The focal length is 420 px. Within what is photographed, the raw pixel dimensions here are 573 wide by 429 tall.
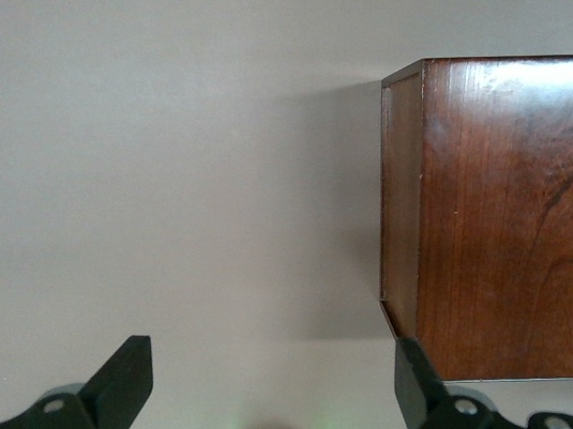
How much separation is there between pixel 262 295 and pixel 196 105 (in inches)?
12.18

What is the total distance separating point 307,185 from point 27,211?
435mm

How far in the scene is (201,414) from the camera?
715 mm

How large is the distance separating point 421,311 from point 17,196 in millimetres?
607

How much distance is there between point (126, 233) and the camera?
651 millimetres

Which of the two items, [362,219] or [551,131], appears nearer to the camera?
[551,131]

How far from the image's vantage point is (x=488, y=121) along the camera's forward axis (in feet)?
1.293

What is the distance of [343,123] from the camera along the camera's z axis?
0.603 meters

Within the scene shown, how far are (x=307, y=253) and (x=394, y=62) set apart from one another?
1.016 feet

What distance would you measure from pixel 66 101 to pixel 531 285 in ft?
2.145

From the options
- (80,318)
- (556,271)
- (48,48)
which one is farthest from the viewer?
(80,318)

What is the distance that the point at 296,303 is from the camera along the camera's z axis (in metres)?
0.665

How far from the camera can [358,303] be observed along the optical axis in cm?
66.2

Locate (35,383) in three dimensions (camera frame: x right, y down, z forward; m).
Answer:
(-0.420, 0.284, 0.712)

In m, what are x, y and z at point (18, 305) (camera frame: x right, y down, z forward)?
(-0.432, 0.147, 0.683)

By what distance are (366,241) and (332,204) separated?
0.258 ft

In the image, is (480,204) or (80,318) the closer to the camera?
(480,204)

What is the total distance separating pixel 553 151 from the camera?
0.398 metres

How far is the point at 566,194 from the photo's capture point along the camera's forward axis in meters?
0.406

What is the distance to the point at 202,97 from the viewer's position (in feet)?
1.977

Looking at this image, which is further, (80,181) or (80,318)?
(80,318)

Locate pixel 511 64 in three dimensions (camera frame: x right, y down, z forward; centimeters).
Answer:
(21.4, -14.3, 38.2)

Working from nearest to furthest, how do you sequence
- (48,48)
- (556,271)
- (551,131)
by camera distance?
(551,131) < (556,271) < (48,48)
